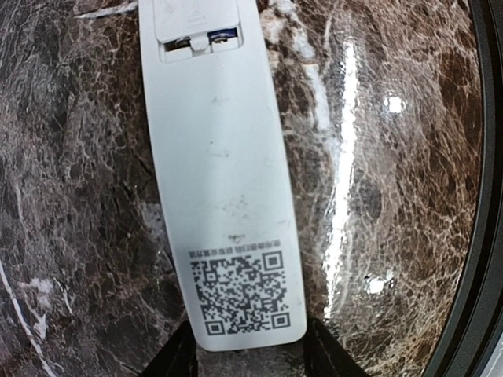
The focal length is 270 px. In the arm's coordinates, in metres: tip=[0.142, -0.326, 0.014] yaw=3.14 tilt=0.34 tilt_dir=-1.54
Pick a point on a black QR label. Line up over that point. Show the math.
Black QR label: pixel (241, 290)
Going straight down, the gripper lands at: (251, 327)
Error right in the image ≈ -0.002 m
Error up in the image ≈ 0.028 m
Image right, in the arm's axes = (cos(yaw), sin(yaw)) = (cos(3.14), sin(3.14)) = (-1.000, 0.002)
Image up, in the arm's axes = (-sin(yaw), cos(yaw)) = (-0.002, -1.000)
Move = error right × image right + error up × image up = -0.002 × (-1.000, 0.002) + 0.028 × (-0.002, -1.000) = (0.002, -0.028) m
New position = tip + move = (0.142, -0.326) + (0.002, -0.028) = (0.144, -0.354) m
Length of the move = √(0.002² + (-0.028)²) = 0.028 m
Lined up before moving (within 0.02 m)? 0.028 ≥ 0.02, so no
